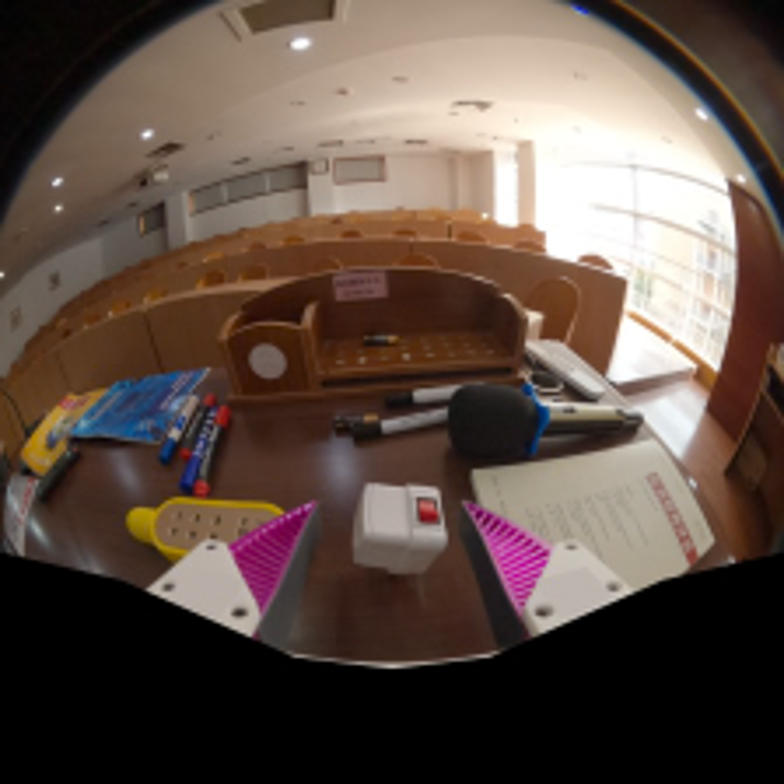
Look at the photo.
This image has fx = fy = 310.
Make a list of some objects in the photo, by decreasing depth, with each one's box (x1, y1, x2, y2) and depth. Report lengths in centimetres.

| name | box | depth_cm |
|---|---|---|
| wooden chair | [196, 270, 228, 290] | 268.3 |
| wooden chair | [238, 262, 270, 280] | 254.2 |
| wooden chair | [396, 252, 441, 270] | 219.8 |
| wooden chair | [522, 276, 581, 343] | 157.6 |
| wooden desk organizer | [220, 270, 528, 399] | 45.8 |
| red marker | [178, 392, 217, 462] | 37.2 |
| blue marker | [158, 396, 200, 466] | 35.9 |
| red marker | [192, 406, 231, 497] | 34.1 |
| black microphone | [448, 385, 644, 458] | 27.8 |
| blue marker | [178, 406, 217, 494] | 26.2 |

